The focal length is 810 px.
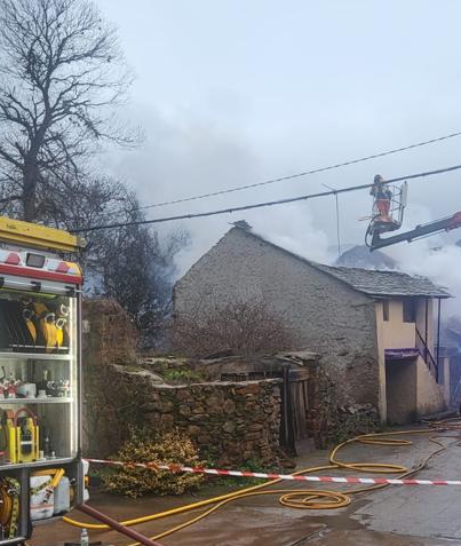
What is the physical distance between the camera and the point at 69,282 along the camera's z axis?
680 centimetres

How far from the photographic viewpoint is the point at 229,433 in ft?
43.4

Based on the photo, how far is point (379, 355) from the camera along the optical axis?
2345 centimetres

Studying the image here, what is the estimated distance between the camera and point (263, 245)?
86.4 feet

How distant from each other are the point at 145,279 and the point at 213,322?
10.9 m

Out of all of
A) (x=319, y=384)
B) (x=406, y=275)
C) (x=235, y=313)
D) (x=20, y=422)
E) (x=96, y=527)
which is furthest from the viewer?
(x=406, y=275)

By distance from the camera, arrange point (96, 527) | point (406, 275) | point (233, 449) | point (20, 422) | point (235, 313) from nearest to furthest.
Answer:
point (20, 422) → point (96, 527) → point (233, 449) → point (235, 313) → point (406, 275)

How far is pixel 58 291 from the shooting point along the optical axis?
6702mm

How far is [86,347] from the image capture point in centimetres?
1453

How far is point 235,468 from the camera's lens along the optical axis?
13136 mm

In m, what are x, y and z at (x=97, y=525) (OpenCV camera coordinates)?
(-1.55, 2.96, 9.35)

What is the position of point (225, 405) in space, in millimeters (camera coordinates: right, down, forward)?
(-75, 2209, 13327)

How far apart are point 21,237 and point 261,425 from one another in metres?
8.28

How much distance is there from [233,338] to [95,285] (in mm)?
11656

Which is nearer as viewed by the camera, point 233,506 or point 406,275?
point 233,506

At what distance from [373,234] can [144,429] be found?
13.9 m

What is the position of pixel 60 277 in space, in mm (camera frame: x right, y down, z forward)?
(-1401, 42, 6688)

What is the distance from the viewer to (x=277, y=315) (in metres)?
24.4

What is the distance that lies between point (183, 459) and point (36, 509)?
5.74m

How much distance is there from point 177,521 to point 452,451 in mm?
8545

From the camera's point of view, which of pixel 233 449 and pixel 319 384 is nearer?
pixel 233 449

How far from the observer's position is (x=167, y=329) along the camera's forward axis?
896 inches

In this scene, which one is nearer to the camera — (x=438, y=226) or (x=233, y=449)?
(x=233, y=449)
